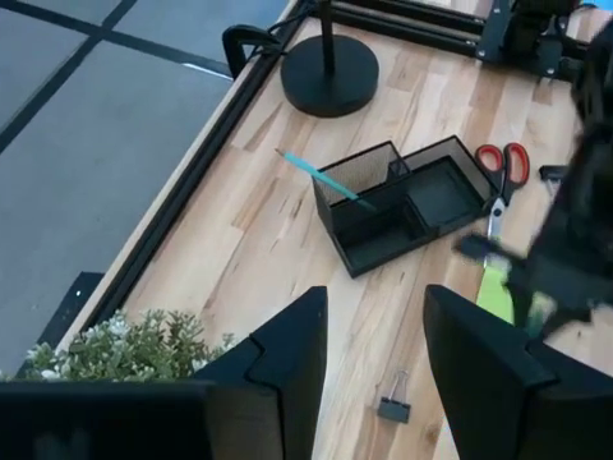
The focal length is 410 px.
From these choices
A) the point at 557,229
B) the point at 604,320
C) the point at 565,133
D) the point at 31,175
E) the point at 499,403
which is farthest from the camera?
the point at 31,175

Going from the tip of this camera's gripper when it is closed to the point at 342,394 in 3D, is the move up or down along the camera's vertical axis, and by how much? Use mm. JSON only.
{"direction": "down", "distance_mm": 164}

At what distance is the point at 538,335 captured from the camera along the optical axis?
1.140 ft

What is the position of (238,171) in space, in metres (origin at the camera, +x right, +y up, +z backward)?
(-0.097, 0.083, -0.605)

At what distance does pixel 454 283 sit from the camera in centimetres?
50.0

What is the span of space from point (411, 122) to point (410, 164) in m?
0.100

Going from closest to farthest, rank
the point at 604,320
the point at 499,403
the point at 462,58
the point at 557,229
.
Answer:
the point at 499,403 < the point at 557,229 < the point at 604,320 < the point at 462,58

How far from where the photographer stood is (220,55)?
1.901 meters

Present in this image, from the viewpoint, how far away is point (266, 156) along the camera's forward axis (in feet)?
2.012

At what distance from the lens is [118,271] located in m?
0.542

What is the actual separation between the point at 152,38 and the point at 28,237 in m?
1.039

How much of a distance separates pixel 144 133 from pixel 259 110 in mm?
1251

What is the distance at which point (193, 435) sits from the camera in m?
0.036

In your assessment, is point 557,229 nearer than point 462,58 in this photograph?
Yes

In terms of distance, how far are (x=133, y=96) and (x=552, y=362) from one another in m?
2.024

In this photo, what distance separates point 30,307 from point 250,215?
1264 millimetres

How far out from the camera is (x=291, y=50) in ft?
2.188

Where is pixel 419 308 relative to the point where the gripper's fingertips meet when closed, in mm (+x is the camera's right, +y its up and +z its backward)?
(118, -75, -383)

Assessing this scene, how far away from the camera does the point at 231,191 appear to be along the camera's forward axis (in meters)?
0.592

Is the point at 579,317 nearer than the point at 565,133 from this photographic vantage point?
Yes

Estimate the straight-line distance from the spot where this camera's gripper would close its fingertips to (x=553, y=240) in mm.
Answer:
240

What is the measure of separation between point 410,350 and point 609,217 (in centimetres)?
27.4

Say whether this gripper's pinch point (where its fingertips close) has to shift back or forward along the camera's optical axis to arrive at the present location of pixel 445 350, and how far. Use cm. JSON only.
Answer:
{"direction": "back", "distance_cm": 2.2}

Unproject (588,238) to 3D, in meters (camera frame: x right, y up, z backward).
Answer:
(0.191, -0.006, -0.264)

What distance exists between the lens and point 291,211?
1.866ft

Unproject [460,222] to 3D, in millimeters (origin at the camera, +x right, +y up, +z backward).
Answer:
(201, 9, -526)

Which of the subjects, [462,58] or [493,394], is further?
[462,58]
